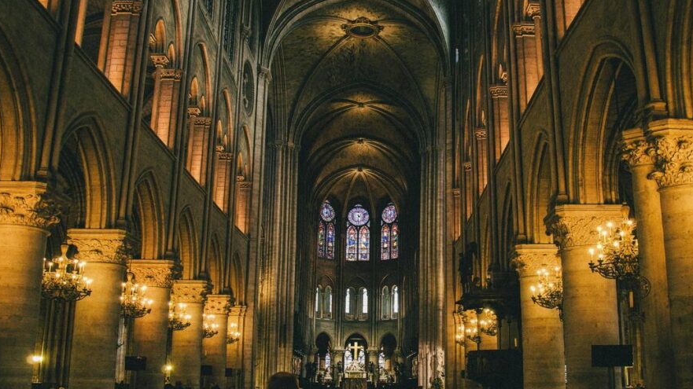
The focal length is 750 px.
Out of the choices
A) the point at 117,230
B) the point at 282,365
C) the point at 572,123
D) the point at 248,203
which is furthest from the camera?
the point at 282,365

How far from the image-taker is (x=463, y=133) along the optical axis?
31.3 metres

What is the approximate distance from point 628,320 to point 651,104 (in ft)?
60.5

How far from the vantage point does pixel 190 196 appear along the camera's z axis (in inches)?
964

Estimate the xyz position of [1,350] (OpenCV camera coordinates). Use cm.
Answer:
(-581, 262, 1261)

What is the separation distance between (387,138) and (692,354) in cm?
4823

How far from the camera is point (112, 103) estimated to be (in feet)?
57.2

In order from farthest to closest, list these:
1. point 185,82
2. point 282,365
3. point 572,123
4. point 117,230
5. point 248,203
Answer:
1. point 282,365
2. point 248,203
3. point 185,82
4. point 117,230
5. point 572,123

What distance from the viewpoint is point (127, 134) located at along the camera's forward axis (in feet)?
60.0

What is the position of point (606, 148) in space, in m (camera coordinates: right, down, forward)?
(5.35, -0.94, 15.44)

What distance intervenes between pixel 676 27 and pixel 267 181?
3669 centimetres

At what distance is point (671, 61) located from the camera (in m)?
10.0

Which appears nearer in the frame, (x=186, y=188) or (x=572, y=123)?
(x=572, y=123)

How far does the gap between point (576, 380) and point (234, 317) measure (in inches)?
841

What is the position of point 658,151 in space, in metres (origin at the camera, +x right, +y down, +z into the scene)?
(4.08, -0.57, 9.80)

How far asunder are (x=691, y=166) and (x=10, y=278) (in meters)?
11.0

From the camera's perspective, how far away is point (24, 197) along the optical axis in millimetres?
13236

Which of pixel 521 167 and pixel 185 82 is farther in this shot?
pixel 185 82

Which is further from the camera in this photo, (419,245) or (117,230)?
(419,245)

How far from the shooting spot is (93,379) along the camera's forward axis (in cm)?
1698

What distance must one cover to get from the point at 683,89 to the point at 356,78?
38944mm

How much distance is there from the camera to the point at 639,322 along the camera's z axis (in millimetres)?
26554

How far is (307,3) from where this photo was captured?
38533 millimetres
